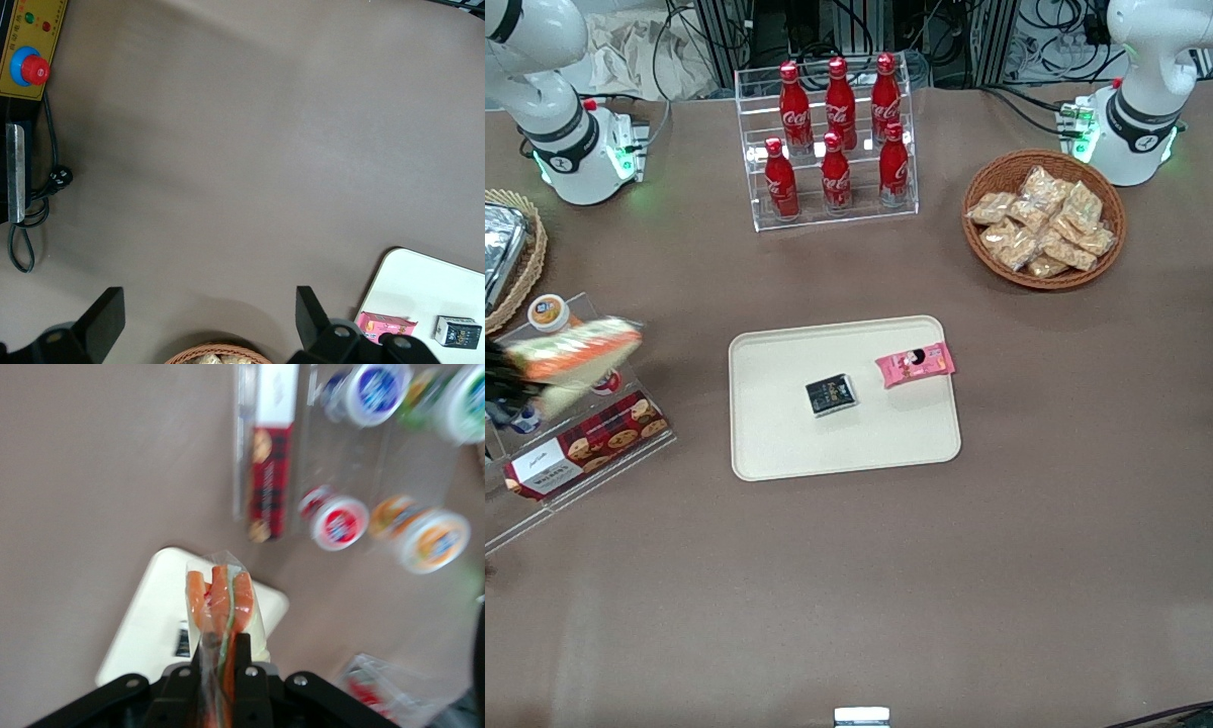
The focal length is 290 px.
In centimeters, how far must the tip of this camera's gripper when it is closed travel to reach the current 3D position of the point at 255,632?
1.8

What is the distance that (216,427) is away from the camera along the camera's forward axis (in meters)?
0.428

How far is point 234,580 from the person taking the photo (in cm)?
19.0

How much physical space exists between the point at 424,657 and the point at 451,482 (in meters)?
0.408

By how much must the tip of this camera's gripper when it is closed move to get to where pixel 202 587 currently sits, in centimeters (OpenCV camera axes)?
(-1.8, -2.7, 2.9)

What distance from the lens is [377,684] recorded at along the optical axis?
27.16 inches

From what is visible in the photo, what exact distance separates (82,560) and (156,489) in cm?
18.5

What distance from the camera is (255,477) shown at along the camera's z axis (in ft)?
1.160

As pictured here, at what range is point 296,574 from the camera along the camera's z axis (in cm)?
54.3

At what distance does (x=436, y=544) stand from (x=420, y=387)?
0.148m

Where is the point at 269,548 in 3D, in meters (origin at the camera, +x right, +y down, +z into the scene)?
(0.042, 0.004, 0.517)

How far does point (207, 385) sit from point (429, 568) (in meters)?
0.361

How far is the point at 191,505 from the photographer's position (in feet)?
1.556

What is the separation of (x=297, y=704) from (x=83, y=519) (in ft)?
1.562

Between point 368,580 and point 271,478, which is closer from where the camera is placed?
point 271,478

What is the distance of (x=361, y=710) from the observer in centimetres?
8.7

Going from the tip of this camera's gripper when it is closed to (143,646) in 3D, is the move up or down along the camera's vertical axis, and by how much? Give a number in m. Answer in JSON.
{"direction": "down", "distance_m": 0.146}

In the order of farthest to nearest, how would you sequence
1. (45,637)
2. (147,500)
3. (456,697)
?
(456,697) > (45,637) > (147,500)

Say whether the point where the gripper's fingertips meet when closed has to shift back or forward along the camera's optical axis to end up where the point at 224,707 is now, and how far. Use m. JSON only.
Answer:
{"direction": "back", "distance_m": 0.041}

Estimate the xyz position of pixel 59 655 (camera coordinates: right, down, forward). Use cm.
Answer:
(-37.5, 22.0, 58.2)

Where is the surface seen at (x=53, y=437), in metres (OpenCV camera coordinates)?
(-0.278, -0.158, 0.417)

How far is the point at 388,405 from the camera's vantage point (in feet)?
0.903

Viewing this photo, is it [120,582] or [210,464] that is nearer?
[210,464]

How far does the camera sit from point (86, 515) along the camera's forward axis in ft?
1.537

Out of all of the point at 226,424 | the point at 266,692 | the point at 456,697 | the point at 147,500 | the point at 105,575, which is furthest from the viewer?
the point at 456,697

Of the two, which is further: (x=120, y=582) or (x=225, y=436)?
(x=120, y=582)

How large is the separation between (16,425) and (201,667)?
47.4 centimetres
